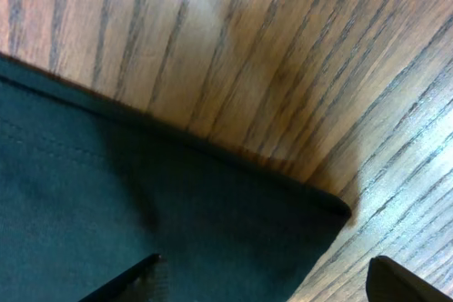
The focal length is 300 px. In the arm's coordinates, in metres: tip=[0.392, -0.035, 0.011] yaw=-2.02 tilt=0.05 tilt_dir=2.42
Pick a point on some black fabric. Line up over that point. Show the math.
Black fabric: at (109, 190)
Going straight down, the gripper lands at: (268, 233)
Offset right in the image ≈ -0.056 m
Offset up in the image ≈ 0.017 m
Image right, in the arm's axes = (cos(yaw), sin(yaw)) = (cos(-2.02), sin(-2.02)) = (-0.434, -0.901)
Image up, in the arm's axes = (-sin(yaw), cos(yaw)) = (0.901, -0.434)
Move = offset right * image right + offset up * image up = -0.056 * (-0.434, -0.901) + 0.017 * (0.901, -0.434) = (0.040, 0.043) m
Target = tip + move = (0.392, -0.035) + (0.040, 0.043) = (0.432, 0.008) m
Length of the move = sqrt(0.040^2 + 0.043^2) = 0.059 m
Lined up to begin with (within 0.02 m)? 0.059 >= 0.02, so no
